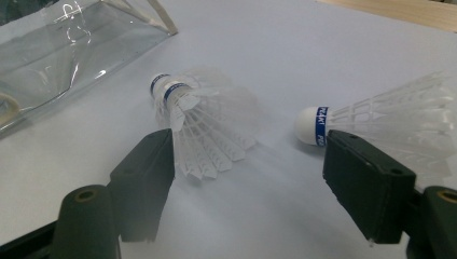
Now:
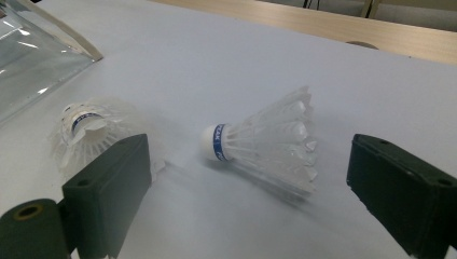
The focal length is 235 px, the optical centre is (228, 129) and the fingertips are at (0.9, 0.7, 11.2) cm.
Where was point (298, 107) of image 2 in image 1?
[440, 93]
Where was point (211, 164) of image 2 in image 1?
[303, 148]
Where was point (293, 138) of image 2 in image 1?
[435, 126]
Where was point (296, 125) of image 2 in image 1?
[441, 113]
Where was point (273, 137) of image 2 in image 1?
[400, 124]
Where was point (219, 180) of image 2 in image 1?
[312, 165]
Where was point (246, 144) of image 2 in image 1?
[358, 129]
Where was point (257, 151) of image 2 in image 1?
[374, 138]
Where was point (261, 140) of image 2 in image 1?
[383, 126]
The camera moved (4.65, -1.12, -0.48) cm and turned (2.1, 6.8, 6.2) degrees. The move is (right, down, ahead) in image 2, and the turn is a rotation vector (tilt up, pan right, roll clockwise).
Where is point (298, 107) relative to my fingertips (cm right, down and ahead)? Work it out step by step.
In image 1: (440, 93)
Lens distortion: small
Corrected for the turn = (440, 93) rotated by (-2.1, -6.8, -6.2) degrees = (389, 86)
Disparity in x = 389 − 298 = 91 px
Pixels from centre = 389 − 228 = 161 px
Depth = (focal length × move right − pixels from centre × move ahead) / disparity = (235 × 4.65 − 161 × (-0.48)) / 91 = (1092.75 − (-77.28)) / 91 = 1170.03 / 91 = 12.9 cm
Right of the camera = (x − centre x) × depth / focal length = (298 − 228) × 12.9 / 235 = 3.8 cm
Down from the camera = (y − centre y) × depth / focal length = (107 − 129) × 12.9 / 235 = -1.2 cm
From the fingertips = (right, down, depth) − fingertips = (3.8, -1.2, 12.9) − (0.9, 0.7, 11.2) = (2.9, -1.9, 1.7) cm
Between the fingers? no
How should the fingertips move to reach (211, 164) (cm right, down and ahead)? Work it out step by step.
In image 1: (303, 148)
Lens distortion: small
Corrected for the turn = (303, 148) rotated by (-2.1, -6.8, -6.2) degrees = (275, 149)
Disparity in x = 275 − 211 = 64 px
Pixels from centre = 275 − 228 = 47 px
Depth = (focal length × move right − pixels from centre × move ahead) / disparity = (235 × 4.65 − 47 × (-0.48)) / 64 = (1092.75 − (-22.56)) / 64 = 1115.31 / 64 = 17.4 cm
Right of the camera = (x − centre x) × depth / focal length = (211 − 228) × 17.4 / 235 = -1.3 cm
Down from the camera = (y − centre y) × depth / focal length = (164 − 129) × 17.4 / 235 = 2.6 cm
From the fingertips = (right, down, depth) − fingertips = (-1.3, 2.6, 17.4) − (0.9, 0.7, 11.2) = (-2.2, 1.9, 6.2) cm
Between the fingers? no
